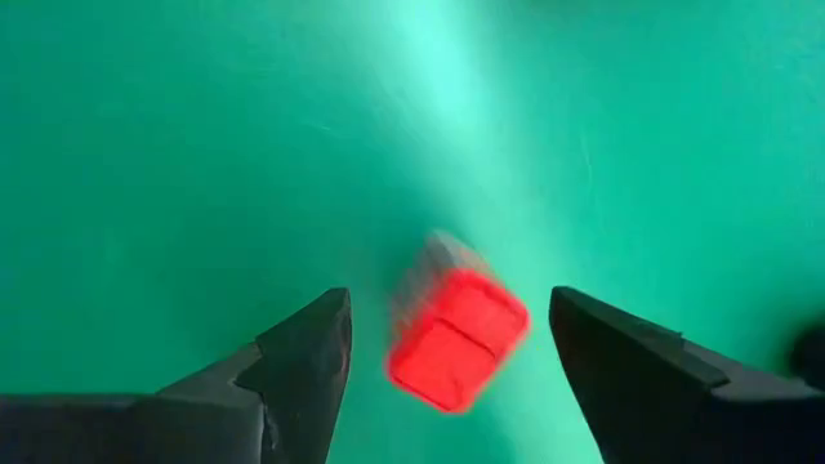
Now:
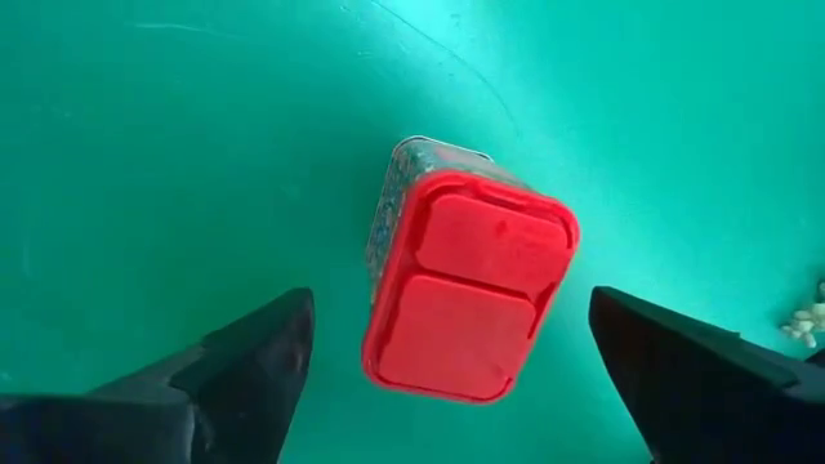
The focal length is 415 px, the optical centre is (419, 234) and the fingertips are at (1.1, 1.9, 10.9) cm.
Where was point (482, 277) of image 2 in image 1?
[471, 333]
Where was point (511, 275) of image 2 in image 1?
[486, 336]
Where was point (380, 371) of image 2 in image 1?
[399, 376]
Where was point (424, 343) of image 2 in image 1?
[428, 364]
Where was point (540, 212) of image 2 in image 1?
[508, 307]
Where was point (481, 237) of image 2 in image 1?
[475, 311]
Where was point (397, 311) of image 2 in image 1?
[420, 340]
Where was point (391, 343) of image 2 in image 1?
[411, 359]
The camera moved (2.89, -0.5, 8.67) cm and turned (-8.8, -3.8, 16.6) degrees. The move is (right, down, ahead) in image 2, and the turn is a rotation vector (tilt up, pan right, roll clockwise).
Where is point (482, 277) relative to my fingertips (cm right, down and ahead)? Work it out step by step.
Match in image 1: (471, 333)
Lens distortion: small
Corrected for the turn = (471, 333) rotated by (8.8, 3.8, -16.6) degrees = (514, 247)
Parallax in x = 514 − 482 = 32 px
Pixels from centre = 514 − 419 = 95 px
Depth = (focal length × move right − pixels from centre × move ahead) / parallax = (415 × 2.89 − 95 × 8.67) / 32 = (1199.35 − 823.65) / 32 = 375.7 / 32 = 11.7 cm
Right of the camera = (x − centre x) × depth / focal length = (482 − 419) × 11.7 / 415 = 1.8 cm
Down from the camera = (y − centre y) × depth / focal length = (277 − 234) × 11.7 / 415 = 1.2 cm
From the fingertips = (right, down, depth) − fingertips = (1.8, 1.2, 11.7) − (1.1, 1.9, 10.9) = (0.7, -0.7, 0.8) cm
Between the fingers? maybe
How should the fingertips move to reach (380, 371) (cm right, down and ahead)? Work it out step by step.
Match in image 1: (399, 376)
Lens distortion: small
Corrected for the turn = (399, 376) rotated by (8.8, 3.8, -16.6) degrees = (457, 305)
Parallax in x = 457 − 380 = 77 px
Pixels from centre = 457 − 419 = 38 px
Depth = (focal length × move right − pixels from centre × move ahead) / parallax = (415 × 2.89 − 38 × 8.67) / 77 = (1199.35 − 329.46) / 77 = 869.89 / 77 = 11.3 cm
Right of the camera = (x − centre x) × depth / focal length = (380 − 419) × 11.3 / 415 = -1.1 cm
Down from the camera = (y − centre y) × depth / focal length = (371 − 234) × 11.3 / 415 = 3.7 cm
From the fingertips = (right, down, depth) − fingertips = (-1.1, 3.7, 11.3) − (1.1, 1.9, 10.9) = (-2.2, 1.8, 0.4) cm
Between the fingers? no
